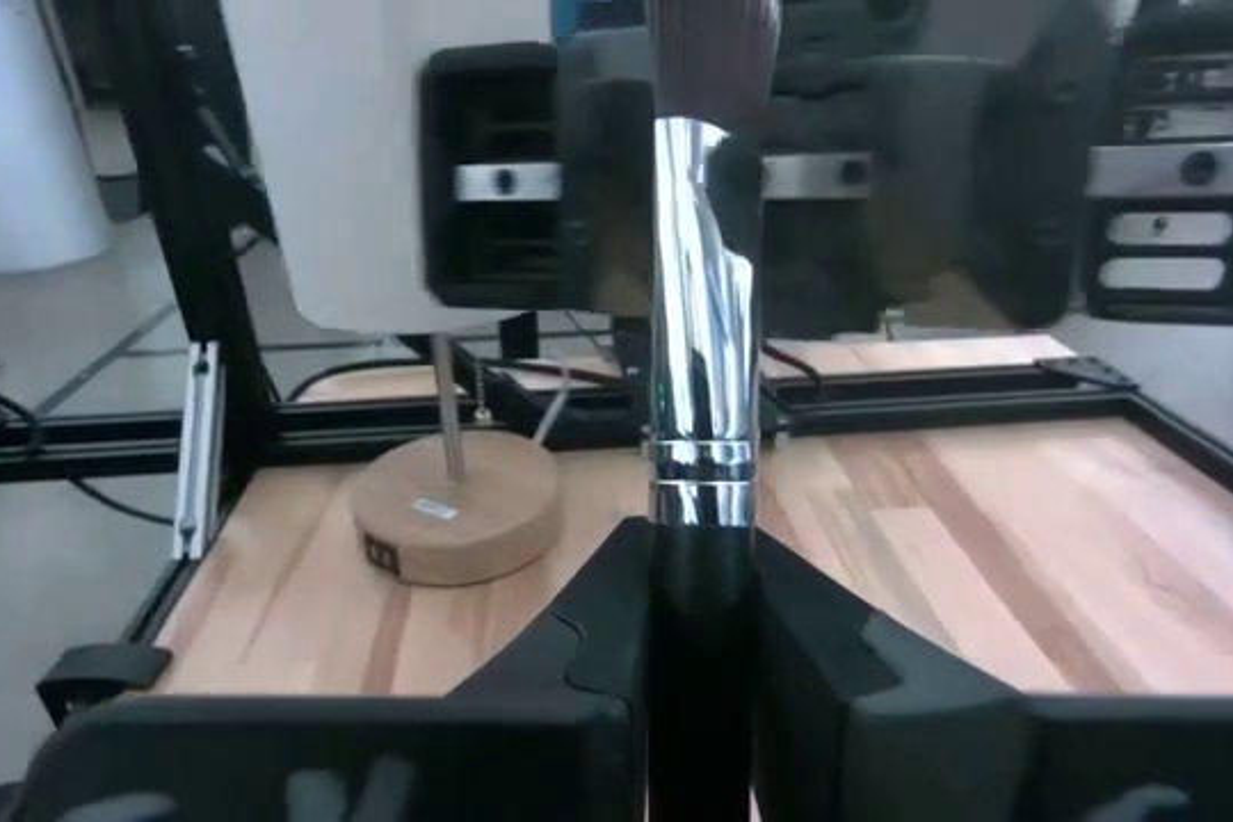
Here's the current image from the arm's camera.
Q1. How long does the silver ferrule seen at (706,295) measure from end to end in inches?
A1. It's 1.8 inches long.

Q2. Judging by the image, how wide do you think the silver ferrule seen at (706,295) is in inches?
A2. About 0.5 inches across.

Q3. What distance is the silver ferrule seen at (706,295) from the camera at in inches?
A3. Roughly 3.3 inches from the viewpoint.

